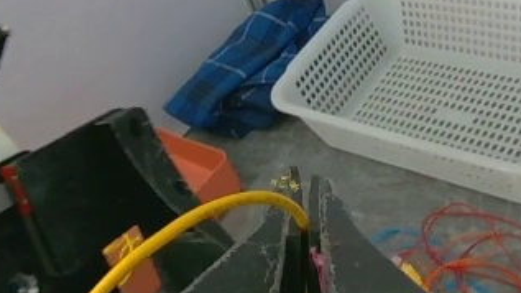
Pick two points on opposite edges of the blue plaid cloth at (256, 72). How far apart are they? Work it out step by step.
True size ≈ 24.0 cm
Endpoints: (205, 129), (323, 0)
Size in the image = sqrt((323 - 205)^2 + (129 - 0)^2) = 175 px
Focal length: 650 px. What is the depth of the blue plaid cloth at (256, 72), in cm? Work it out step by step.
Depth = focal length * true size / size in the image = 650 * 24.0 / 175 = 89.1 cm
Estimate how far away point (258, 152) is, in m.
0.859
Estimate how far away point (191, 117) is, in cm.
86.2
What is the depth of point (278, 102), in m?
0.754
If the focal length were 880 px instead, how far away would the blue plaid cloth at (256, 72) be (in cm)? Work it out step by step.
Depth = focal length * true size / size in the image = 880 * 24.0 / 175 = 120.7 cm
